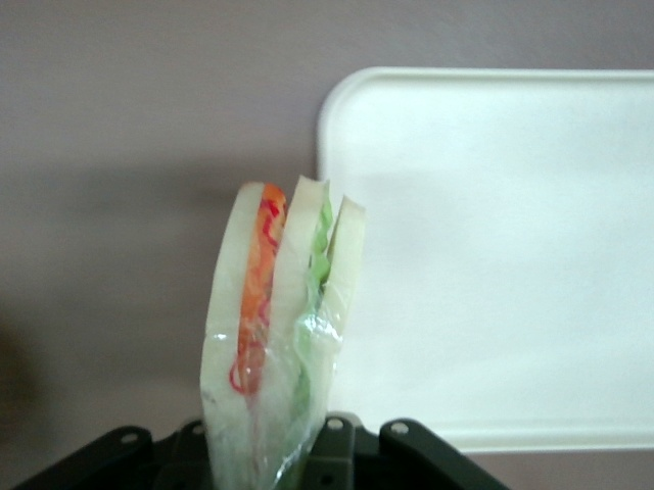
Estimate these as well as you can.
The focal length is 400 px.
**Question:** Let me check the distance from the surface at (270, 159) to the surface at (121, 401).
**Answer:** 8.0in

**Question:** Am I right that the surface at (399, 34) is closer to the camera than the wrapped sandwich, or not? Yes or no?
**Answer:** no

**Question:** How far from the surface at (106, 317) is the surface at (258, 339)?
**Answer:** 7.7in

